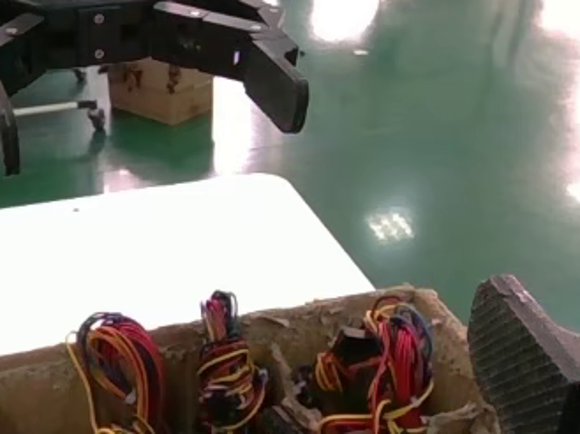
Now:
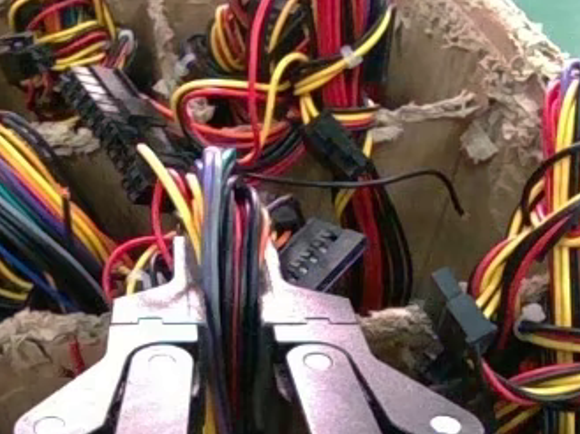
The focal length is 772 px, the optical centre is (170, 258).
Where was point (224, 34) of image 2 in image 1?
[324, 370]
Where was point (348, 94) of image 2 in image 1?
[413, 418]
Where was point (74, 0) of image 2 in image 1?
[238, 359]
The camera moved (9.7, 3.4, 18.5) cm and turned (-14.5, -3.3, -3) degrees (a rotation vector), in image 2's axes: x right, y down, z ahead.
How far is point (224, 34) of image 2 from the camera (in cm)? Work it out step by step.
Match in image 1: (324, 370)
Lens distortion: small
With the camera's turn undone = (324, 370) rotated by (14.5, 3.3, 3) degrees = (369, 183)
Disparity in y = 183 - 34 = 149 px
Pixels from centre = 183 - 258 = -75 px
Depth = (focal length × move down - pixels from centre × move ahead) / disparity = (772 × 3.4 - (-75) × 18.5) / 149 = (2624.8 - (-1387.5)) / 149 = 4012.3 / 149 = 26.9 cm
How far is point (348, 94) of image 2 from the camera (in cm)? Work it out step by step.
Match in image 1: (413, 418)
Lens distortion: small
With the camera's turn undone = (413, 418) rotated by (14.5, 3.3, 3) degrees = (453, 235)
Disparity in y = 235 - 94 = 141 px
Pixels from centre = 235 - 258 = -23 px
Depth = (focal length × move down - pixels from centre × move ahead) / disparity = (772 × 3.4 - (-23) × 18.5) / 141 = (2624.8 - (-425.5)) / 141 = 3050.3 / 141 = 21.6 cm
